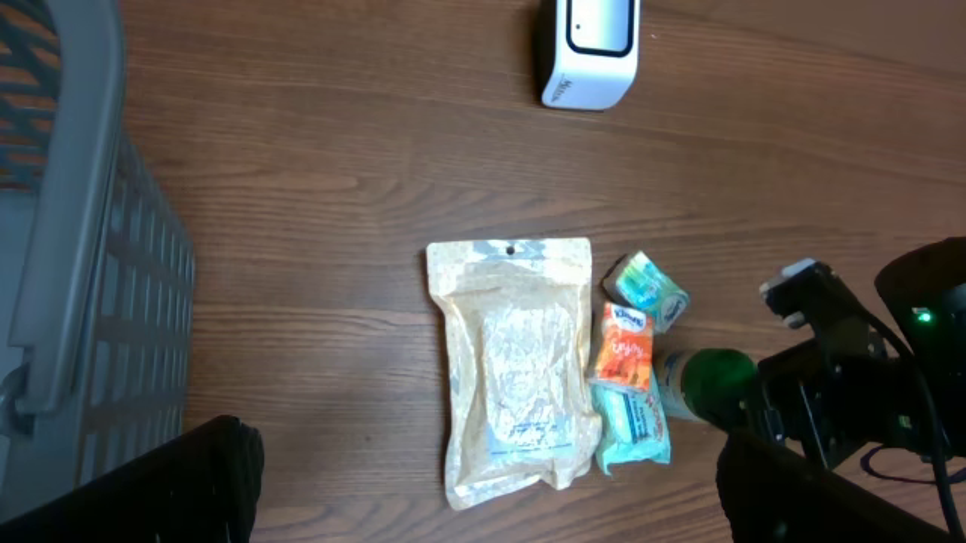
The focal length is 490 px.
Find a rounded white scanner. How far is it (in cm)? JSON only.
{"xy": [589, 32], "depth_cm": 46.9}
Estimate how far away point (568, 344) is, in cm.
44.6
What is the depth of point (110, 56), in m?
0.158
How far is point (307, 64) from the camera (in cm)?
46.3
